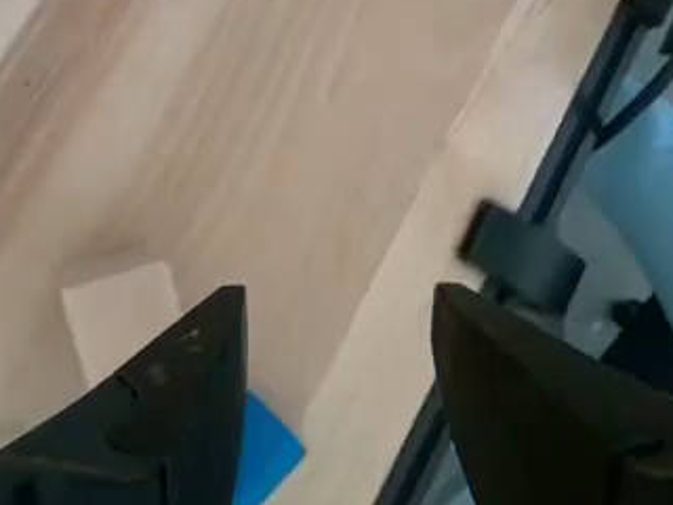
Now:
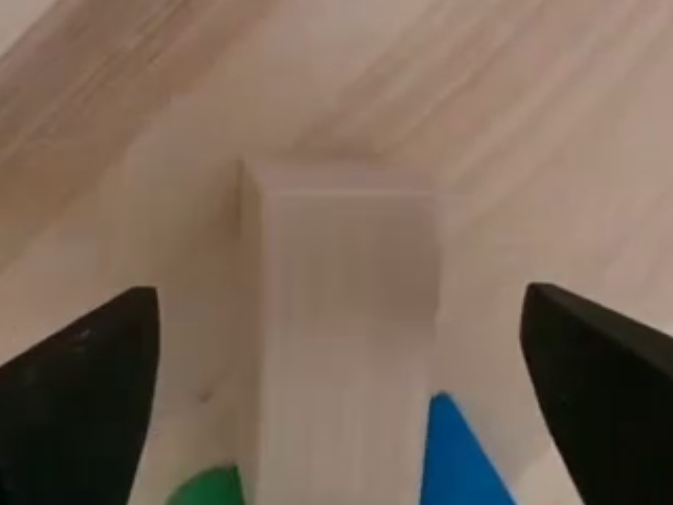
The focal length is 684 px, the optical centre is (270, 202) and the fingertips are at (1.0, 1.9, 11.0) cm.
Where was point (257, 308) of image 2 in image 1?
[76, 366]
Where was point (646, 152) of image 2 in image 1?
[308, 186]
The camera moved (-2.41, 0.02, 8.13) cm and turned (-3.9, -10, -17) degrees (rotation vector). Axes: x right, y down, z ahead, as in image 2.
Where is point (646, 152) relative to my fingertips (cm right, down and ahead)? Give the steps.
Match in image 1: (308, 186)
Lens distortion: small
With the camera's turn undone = (308, 186) rotated by (3.9, 10, 17) degrees = (439, 169)
Parallax in x = 439 − 646 = -207 px
Pixels from centre = 439 − 270 = 169 px
Depth = (focal length × move right − pixels from centre × move ahead) / parallax = (684 × (-2.41) − 169 × 8.13) / (-207) = (-1648.44 − 1373.97) / (-207) = -3022.41 / (-207) = 14.6 cm
Right of the camera = (x − centre x) × depth / focal length = (646 − 270) × 14.6 / 684 = 8.0 cm
Down from the camera = (y − centre y) × depth / focal length = (152 − 202) × 14.6 / 684 = -1.1 cm
Offset = (right, down, depth) − fingertips = (8.0, -1.1, 14.6) − (1.0, 1.9, 11.0) = (7.0, -3.0, 3.6) cm
Between the fingers? no
